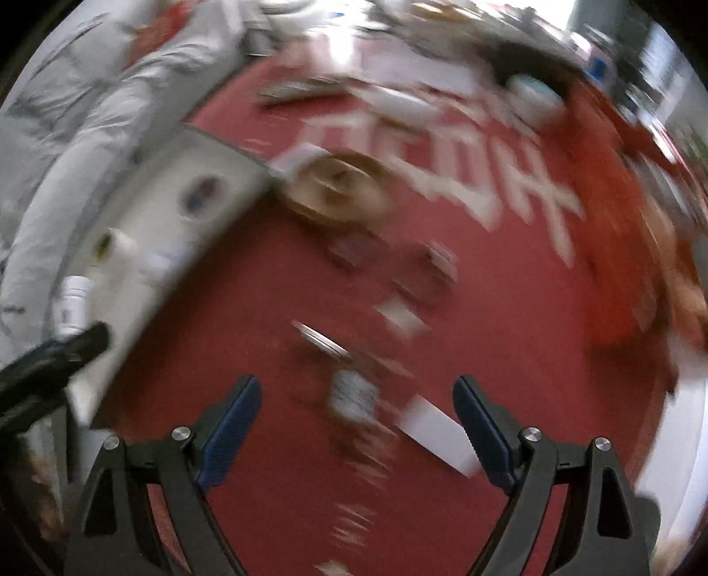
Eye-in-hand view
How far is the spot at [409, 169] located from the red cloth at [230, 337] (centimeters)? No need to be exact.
20 cm.
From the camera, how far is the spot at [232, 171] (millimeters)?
213 mm.
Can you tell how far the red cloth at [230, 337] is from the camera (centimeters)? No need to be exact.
18 cm.
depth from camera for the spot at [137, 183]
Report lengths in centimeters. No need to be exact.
23 cm.
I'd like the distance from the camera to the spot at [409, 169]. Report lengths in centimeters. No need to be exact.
21 cm.
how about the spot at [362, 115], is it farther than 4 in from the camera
Yes.
